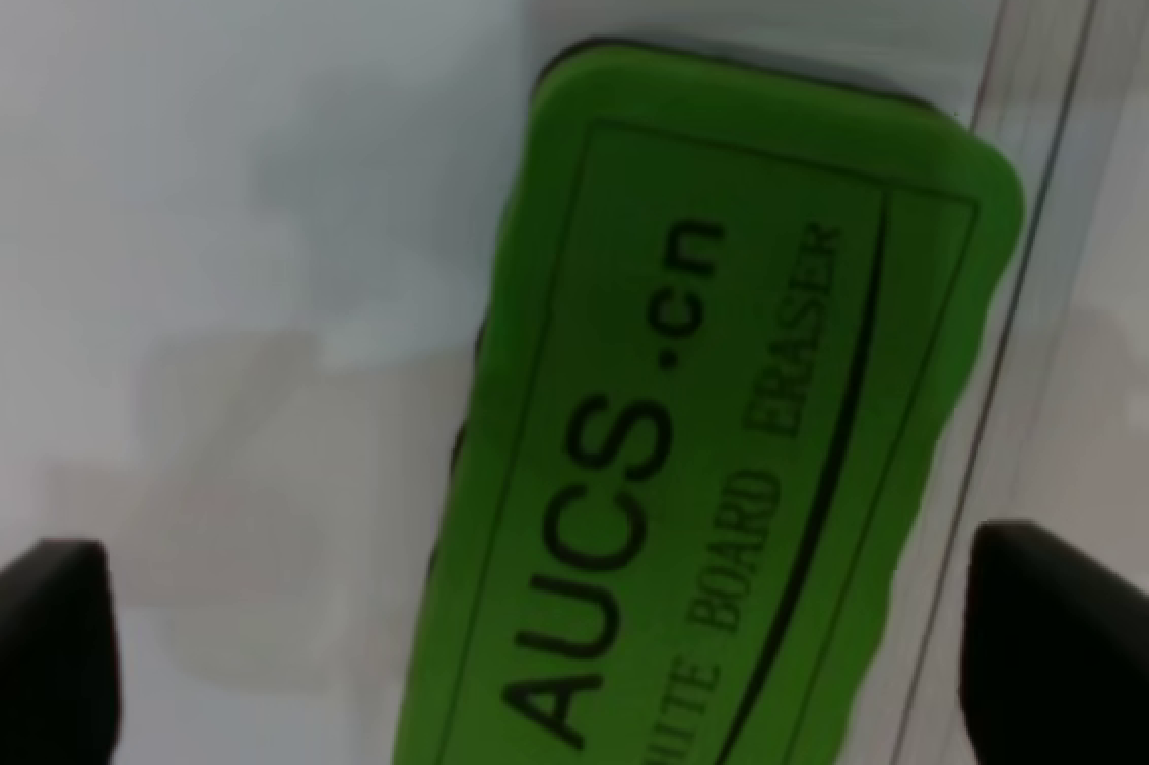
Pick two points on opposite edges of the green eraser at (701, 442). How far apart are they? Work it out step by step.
True span ~ 5.7 cm
Opposite edges: (473, 394), (922, 489)
Span in pixels = sqrt((922 - 473)**2 + (489 - 394)**2) = 459 px
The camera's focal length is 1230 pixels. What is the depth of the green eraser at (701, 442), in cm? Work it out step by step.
Distance = focal length * true span / span in pixels = 1230 * 5.7 / 459 = 15.3 cm
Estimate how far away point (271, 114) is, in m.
0.166
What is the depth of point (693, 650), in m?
0.162
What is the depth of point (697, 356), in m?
0.150
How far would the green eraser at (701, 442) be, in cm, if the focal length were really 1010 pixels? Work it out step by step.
Distance = focal length * true span / span in pixels = 1010 * 5.7 / 459 = 12.5 cm
